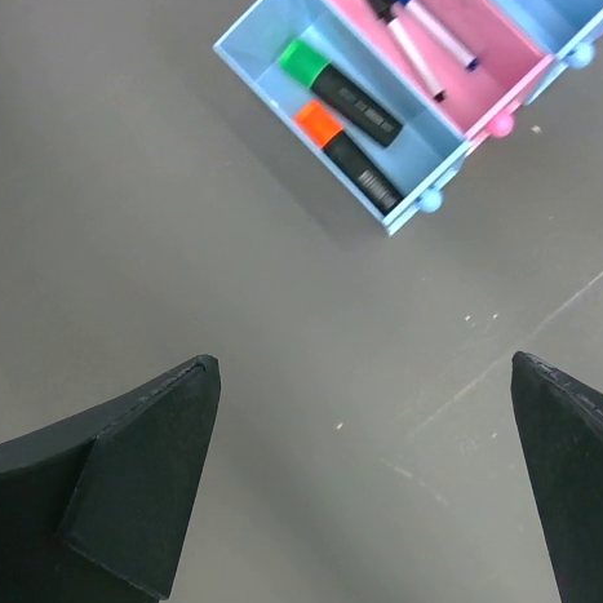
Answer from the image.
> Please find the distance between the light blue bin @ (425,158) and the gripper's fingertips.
That's about 10.9 inches.
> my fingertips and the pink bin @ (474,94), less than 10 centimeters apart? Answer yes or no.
no
